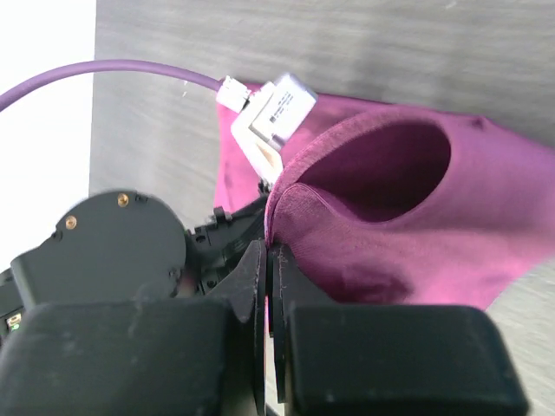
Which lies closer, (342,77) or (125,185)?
(342,77)

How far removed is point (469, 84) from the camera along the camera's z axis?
230 millimetres

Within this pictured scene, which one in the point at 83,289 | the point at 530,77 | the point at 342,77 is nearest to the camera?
the point at 83,289

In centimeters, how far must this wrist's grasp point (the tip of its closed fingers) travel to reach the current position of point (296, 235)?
1.2

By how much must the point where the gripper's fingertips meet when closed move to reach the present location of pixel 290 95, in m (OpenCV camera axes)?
(0.010, -0.083, 0.047)

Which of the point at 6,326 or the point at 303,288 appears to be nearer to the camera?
the point at 303,288

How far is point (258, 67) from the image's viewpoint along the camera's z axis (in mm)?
338

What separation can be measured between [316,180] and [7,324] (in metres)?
0.172

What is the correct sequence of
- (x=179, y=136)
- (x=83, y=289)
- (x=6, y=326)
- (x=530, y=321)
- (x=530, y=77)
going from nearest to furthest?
1. (x=83, y=289)
2. (x=6, y=326)
3. (x=530, y=77)
4. (x=530, y=321)
5. (x=179, y=136)

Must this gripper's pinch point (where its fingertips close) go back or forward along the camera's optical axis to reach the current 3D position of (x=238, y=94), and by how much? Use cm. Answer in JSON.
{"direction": "forward", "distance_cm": 5.8}

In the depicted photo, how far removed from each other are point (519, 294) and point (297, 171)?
0.648 feet

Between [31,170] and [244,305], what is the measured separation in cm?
69.8

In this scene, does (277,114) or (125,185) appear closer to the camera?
(277,114)

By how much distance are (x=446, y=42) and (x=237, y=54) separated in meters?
0.205

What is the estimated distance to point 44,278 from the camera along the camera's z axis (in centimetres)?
13.1

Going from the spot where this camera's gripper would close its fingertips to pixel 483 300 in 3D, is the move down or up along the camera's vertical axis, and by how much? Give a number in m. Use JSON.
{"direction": "down", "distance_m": 0.044}

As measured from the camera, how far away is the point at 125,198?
0.145 meters

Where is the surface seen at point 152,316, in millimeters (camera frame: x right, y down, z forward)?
(-12, 11, 33)

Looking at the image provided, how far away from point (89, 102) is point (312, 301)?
622 mm

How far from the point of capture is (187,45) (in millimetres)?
399

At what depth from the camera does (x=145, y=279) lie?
5.41 inches

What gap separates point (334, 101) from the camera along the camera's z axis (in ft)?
0.940

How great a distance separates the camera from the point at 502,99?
0.220 meters

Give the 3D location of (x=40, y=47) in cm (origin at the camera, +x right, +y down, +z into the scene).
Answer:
(-38.3, -25.8, 53.9)

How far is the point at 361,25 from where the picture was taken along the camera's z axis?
27.0 cm

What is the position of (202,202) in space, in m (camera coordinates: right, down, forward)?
(-0.096, -0.007, 0.425)

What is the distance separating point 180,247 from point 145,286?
0.021m
